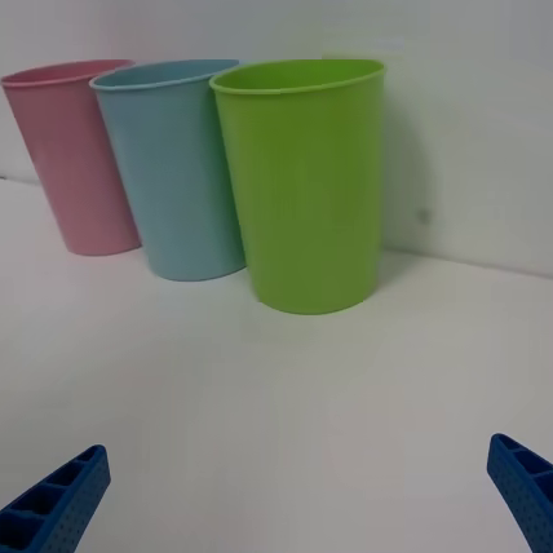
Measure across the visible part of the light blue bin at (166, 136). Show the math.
Real size ~ 26.0 cm
Edge pixels: (163, 62), (172, 278)
Size in pixels = sqrt((172 - 163)**2 + (278 - 62)**2) = 216 px
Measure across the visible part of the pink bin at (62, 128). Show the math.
Real size ~ 26.0 cm
Edge pixels: (65, 63), (74, 253)
Size in pixels = sqrt((74 - 65)**2 + (253 - 63)**2) = 190 px
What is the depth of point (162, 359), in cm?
48.9
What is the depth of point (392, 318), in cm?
51.1
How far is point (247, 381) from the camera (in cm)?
45.1
